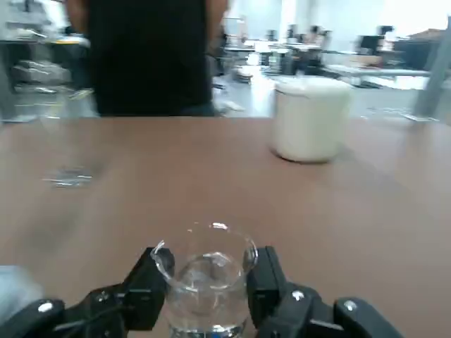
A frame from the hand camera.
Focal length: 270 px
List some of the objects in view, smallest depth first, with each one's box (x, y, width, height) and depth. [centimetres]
1. white canister: [273, 76, 79, 86], 45.3 cm
2. white desk: [325, 65, 105, 12], 222.2 cm
3. black computer monitor: [357, 35, 26, 21], 227.5 cm
4. white desk: [283, 44, 38, 7], 515.6 cm
5. white desk: [225, 46, 30, 7], 546.9 cm
6. black computer monitor: [267, 30, 10, 12], 547.7 cm

